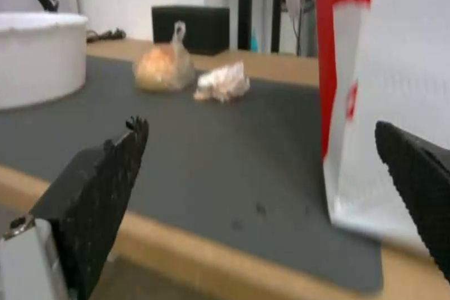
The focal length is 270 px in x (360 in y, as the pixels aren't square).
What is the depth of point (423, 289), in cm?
18.5
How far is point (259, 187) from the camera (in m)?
0.283
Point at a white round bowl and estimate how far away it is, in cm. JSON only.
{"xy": [27, 55], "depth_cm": 39.0}
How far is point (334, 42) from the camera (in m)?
0.225
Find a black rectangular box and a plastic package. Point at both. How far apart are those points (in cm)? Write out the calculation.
Black rectangular box: at (206, 23), depth ≈ 74.7 cm
Plastic package: at (165, 69), depth ≈ 48.0 cm
Difference across the image ≈ 14.4 cm
Depth difference = 74.7 − 48.0 = 26.7 cm
Total distance = √(difference across the image² + depth difference²) = √(14.4² + 26.7²) = 30.3 cm
